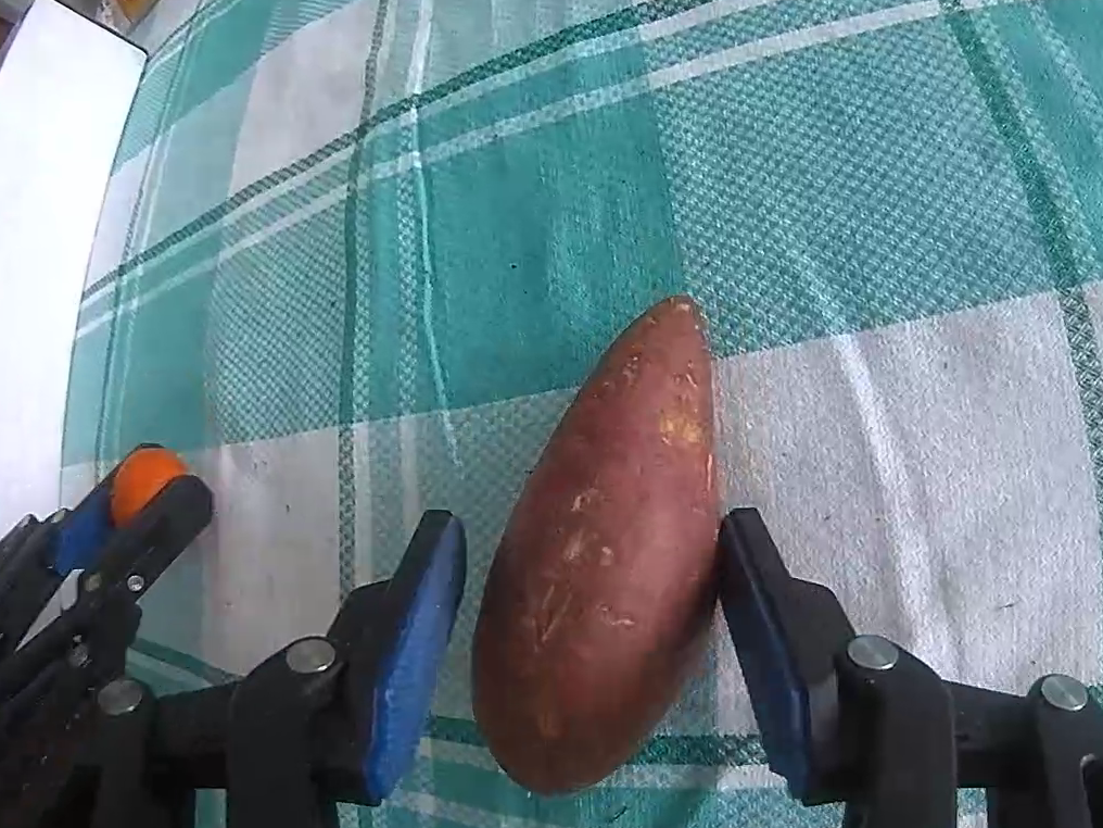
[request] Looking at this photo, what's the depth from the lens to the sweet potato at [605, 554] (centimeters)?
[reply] 9.9 cm
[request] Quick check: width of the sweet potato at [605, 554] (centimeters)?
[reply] 3.6 cm
